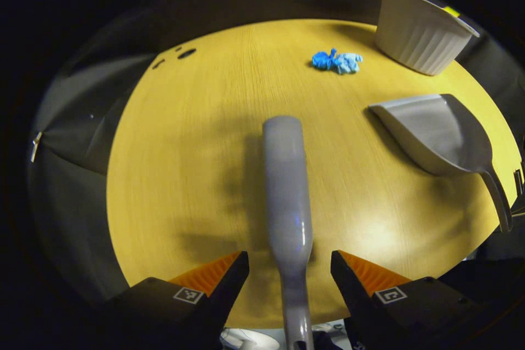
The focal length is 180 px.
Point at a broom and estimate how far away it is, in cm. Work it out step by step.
Pixel: (285, 193)
Edge pixels: (268, 241), (313, 237)
Span in pixels = √((313 - 268)² + (241 - 237)²) = 45 px
True span ≈ 3.4 cm
Depth = focal length × true span / span in pixels = 180 × 3.4 / 45 = 13.6 cm
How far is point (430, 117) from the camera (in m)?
0.207
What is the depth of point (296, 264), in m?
0.115
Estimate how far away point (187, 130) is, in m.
0.206
